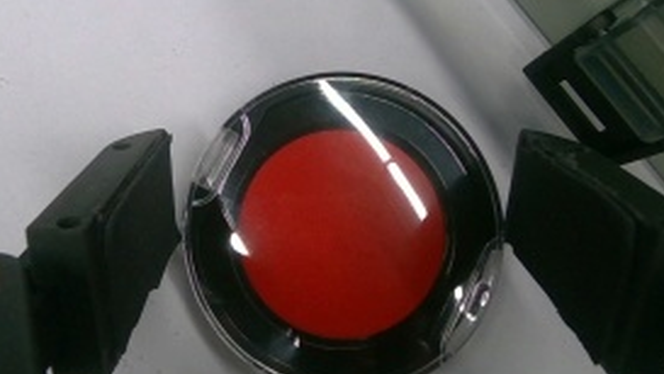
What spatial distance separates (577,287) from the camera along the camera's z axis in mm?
83

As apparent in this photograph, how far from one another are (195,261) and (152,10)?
2.17 inches

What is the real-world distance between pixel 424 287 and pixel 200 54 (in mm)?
67

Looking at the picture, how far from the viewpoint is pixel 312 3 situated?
0.115 meters

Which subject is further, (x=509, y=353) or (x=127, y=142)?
(x=509, y=353)

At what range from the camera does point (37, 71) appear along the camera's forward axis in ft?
0.350

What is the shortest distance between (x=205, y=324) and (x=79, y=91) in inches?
2.19

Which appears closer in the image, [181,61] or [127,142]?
[127,142]

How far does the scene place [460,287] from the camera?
0.104 metres

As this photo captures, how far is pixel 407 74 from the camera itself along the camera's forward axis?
0.380 feet

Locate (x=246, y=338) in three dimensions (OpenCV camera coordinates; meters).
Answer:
(-0.016, 0.029, 0.100)

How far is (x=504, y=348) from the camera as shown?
0.113m

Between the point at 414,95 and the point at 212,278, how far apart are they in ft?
0.174

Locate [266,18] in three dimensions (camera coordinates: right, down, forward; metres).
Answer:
(-0.014, -0.037, 0.113)

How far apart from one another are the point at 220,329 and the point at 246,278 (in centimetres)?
1.1

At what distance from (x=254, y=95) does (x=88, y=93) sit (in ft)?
0.115

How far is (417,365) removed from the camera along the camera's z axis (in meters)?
0.103

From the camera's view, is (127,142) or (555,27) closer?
(127,142)

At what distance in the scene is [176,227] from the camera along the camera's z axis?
9.8 cm

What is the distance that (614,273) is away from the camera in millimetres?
75

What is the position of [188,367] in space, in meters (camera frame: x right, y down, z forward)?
(-0.029, 0.036, 0.106)
